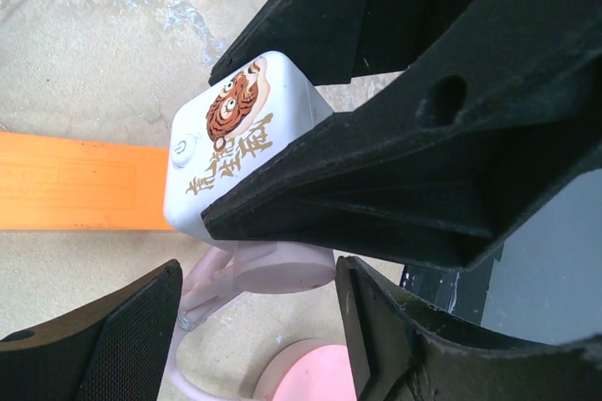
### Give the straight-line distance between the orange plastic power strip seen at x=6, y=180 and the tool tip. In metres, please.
0.14

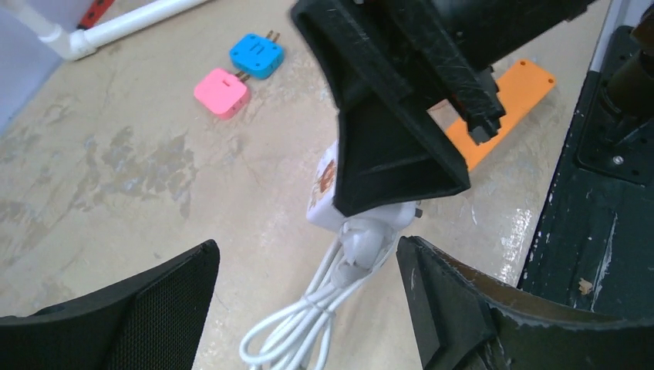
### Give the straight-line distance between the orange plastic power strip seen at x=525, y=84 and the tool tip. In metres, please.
0.34

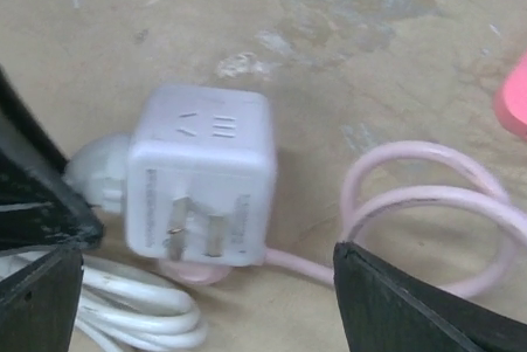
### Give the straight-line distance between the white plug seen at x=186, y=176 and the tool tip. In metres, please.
0.04

